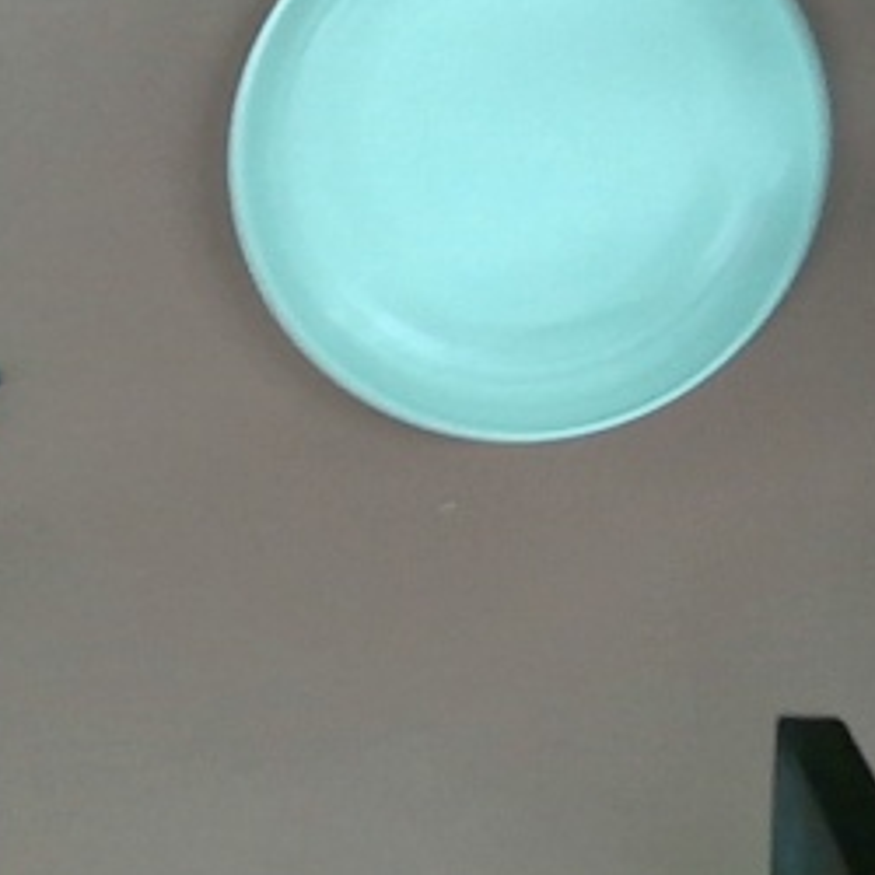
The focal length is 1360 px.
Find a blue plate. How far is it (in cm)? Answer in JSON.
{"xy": [530, 117], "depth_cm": 46.7}
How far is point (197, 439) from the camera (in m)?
0.499
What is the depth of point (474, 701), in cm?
54.3
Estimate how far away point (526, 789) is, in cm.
55.8
